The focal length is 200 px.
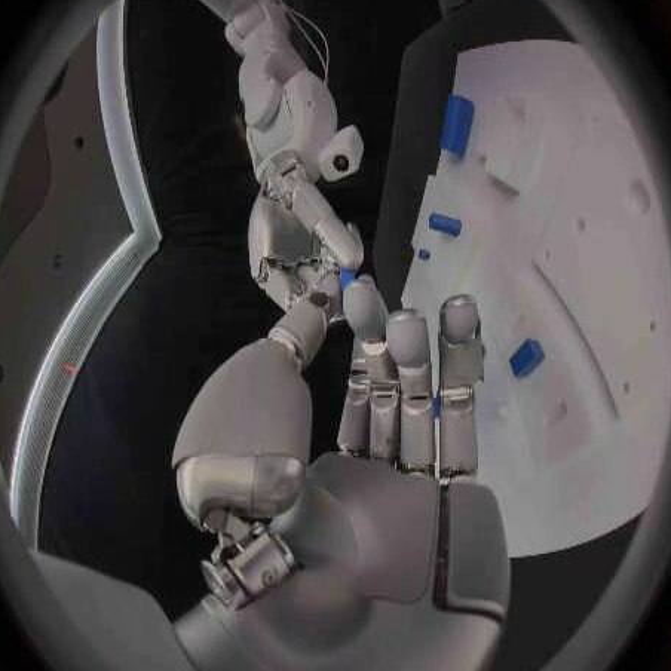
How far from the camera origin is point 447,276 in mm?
248

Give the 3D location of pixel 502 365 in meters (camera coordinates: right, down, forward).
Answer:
(0.155, 0.022, 0.146)

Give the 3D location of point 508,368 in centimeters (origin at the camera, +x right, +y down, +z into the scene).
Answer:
(15.4, 2.3, 13.8)

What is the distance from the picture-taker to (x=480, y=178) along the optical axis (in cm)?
16.9

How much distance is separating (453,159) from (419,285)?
0.186 m

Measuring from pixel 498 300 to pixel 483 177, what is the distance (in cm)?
11.7

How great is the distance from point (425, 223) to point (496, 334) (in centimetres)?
20.8

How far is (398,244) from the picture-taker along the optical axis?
1.686ft

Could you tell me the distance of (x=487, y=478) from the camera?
14.3cm

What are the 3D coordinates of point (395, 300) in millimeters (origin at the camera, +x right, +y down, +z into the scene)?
(165, -78, 533)

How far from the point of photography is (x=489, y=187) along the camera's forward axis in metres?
0.157

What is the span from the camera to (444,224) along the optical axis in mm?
200

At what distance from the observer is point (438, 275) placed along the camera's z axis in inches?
10.68

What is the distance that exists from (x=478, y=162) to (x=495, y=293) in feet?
0.422

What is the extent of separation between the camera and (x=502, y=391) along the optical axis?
143mm

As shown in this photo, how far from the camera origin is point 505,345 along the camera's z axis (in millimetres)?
144
